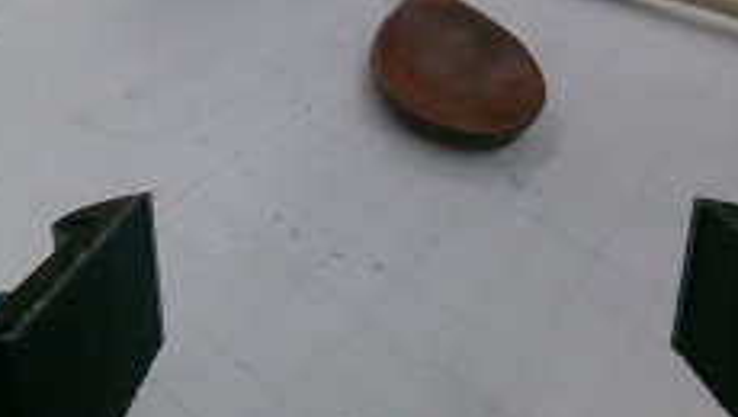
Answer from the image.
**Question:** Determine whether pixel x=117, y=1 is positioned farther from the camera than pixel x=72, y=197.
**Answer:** Yep

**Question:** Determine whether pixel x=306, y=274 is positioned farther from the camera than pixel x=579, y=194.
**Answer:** Nope

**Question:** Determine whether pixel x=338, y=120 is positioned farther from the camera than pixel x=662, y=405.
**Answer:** Yep

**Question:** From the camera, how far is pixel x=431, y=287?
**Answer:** From the lens, pixel x=431, y=287 is about 23 cm away.

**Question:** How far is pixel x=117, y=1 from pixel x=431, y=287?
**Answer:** The vector from pixel x=117, y=1 to pixel x=431, y=287 has a length of 20 cm.

